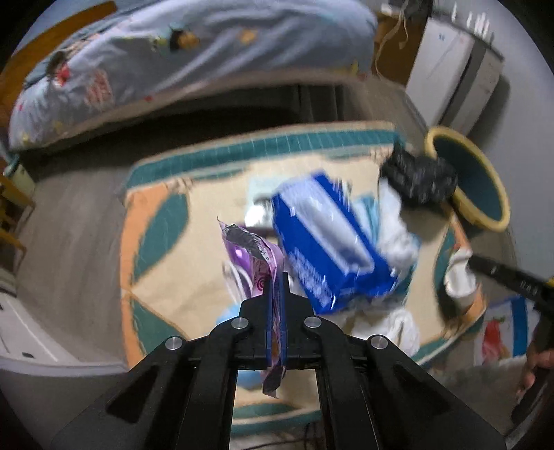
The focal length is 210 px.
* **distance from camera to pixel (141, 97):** 437 mm
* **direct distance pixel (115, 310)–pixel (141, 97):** 598 mm
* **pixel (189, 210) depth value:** 270 mm
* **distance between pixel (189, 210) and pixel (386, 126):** 402 mm
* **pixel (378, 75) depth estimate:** 1016 mm
